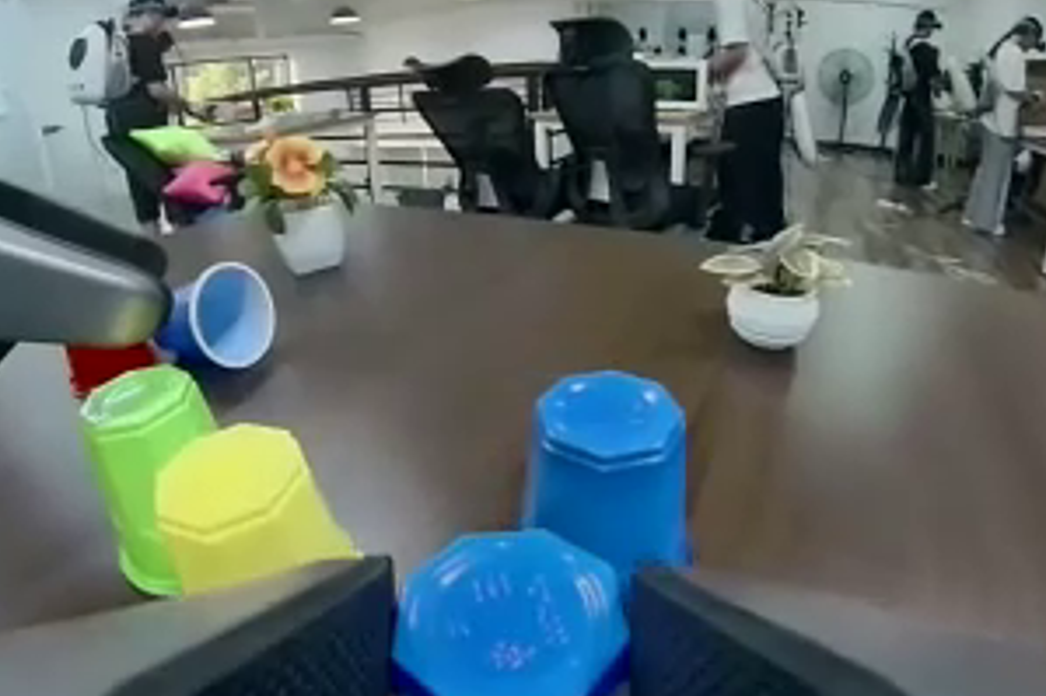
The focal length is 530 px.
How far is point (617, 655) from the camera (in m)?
0.10
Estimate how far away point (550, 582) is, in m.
0.11
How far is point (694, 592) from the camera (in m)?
0.09
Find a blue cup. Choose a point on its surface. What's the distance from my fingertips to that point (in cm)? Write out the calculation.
Where the fingertips would meet: at (487, 560), depth ≈ 10.7 cm
Blue cup: at (606, 473), depth ≈ 15.2 cm
Forward = object depth − fingertip depth = 15.2 − 10.7 = 4.5 cm
Right of the fingertips ≈ 3.3 cm
Down from the fingertips ≈ -0.5 cm
Total distance = √(forward² + right² + down²) = √(4.5² + 3.3² + (-0.5)²) = 5.6 cm
